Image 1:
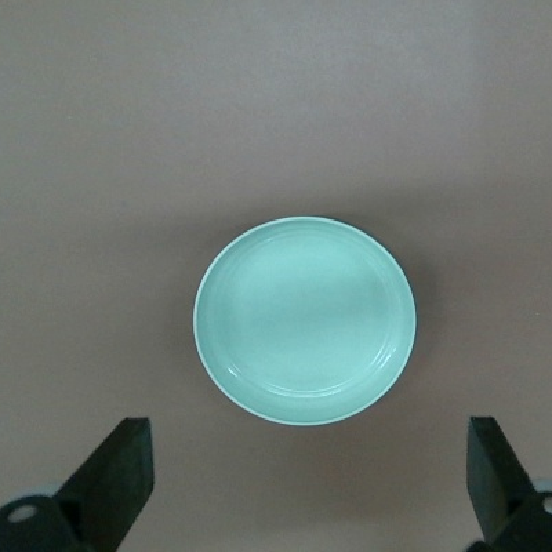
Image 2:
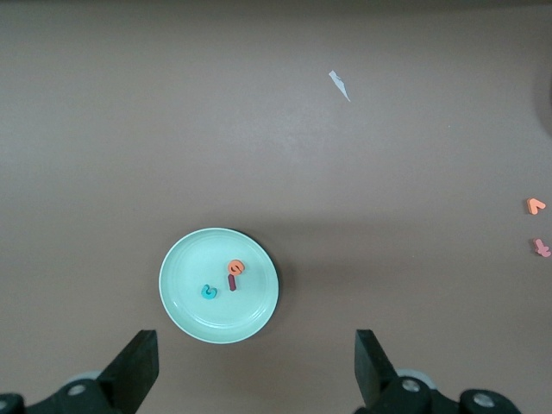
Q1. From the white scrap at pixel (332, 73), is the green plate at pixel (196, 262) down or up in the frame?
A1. down

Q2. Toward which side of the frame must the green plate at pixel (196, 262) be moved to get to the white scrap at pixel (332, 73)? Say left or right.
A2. right

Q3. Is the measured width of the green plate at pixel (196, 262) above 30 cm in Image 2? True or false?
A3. false

